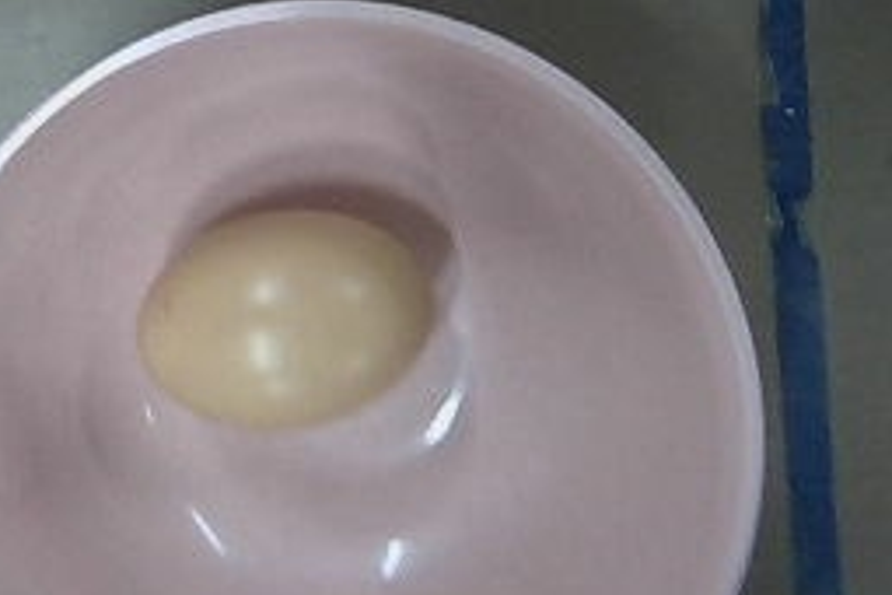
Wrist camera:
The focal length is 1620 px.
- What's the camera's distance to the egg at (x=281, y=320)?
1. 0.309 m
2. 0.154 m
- 1
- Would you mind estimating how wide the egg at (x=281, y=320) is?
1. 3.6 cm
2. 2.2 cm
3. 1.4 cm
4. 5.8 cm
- 4
